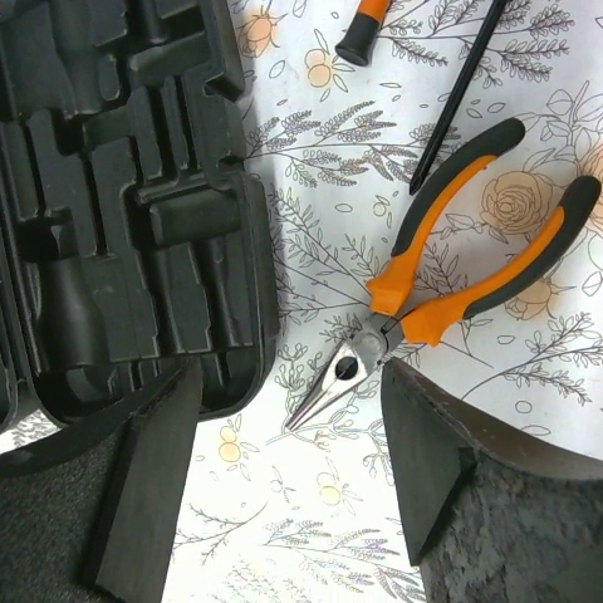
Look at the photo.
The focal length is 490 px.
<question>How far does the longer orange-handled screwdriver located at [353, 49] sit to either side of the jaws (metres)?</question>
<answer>Right 0.026 m</answer>
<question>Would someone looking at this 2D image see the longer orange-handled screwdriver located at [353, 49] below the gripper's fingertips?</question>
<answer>No</answer>
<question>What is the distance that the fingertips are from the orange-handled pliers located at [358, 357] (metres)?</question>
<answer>0.074 m</answer>
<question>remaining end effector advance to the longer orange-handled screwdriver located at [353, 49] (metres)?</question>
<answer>0.133 m</answer>
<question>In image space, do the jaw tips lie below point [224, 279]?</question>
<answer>Yes</answer>
